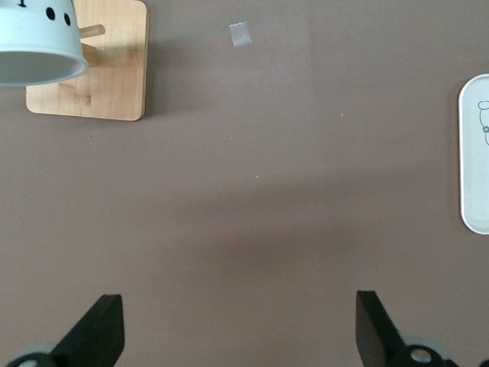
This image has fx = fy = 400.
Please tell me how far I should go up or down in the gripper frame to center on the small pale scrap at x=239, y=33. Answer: up by 18.9 centimeters
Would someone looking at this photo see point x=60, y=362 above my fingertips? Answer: no
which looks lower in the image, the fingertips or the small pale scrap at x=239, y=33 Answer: the fingertips
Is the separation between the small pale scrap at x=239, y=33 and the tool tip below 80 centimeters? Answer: yes
